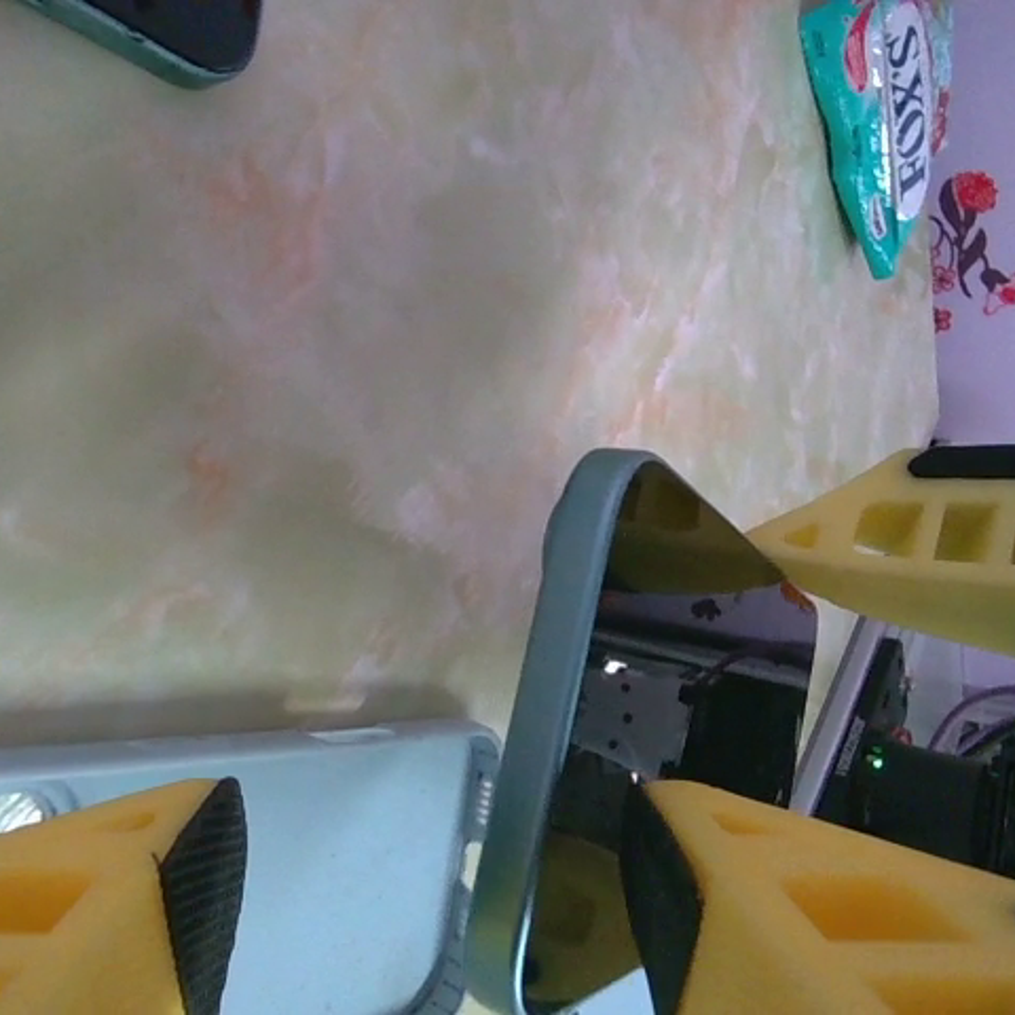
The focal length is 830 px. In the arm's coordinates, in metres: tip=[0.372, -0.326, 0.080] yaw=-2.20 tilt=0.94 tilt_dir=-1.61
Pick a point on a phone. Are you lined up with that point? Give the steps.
Phone: pixel (193, 43)
Spot straight below the gripper: (141, 668)
Gap right in the picture ≈ 0.003 m
Gap up in the picture ≈ 0.101 m
Picture right, in the arm's axes = (cos(yaw), sin(yaw)) = (cos(-2.20), sin(-2.20)) = (-0.589, -0.808)
Picture up, in the arm's axes = (-sin(yaw), cos(yaw)) = (0.808, -0.589)
Move = gap right · picture right + gap up · picture up = 0.003 · (-0.589, -0.808) + 0.101 · (0.808, -0.589) = (0.080, -0.062) m
New position = tip + move = (0.372, -0.326) + (0.080, -0.062) = (0.452, -0.388) m
Length of the move = √(0.080² + (-0.062)²) = 0.101 m
Lined up (within 0.02 m)? 0.101 ≥ 0.02, so no
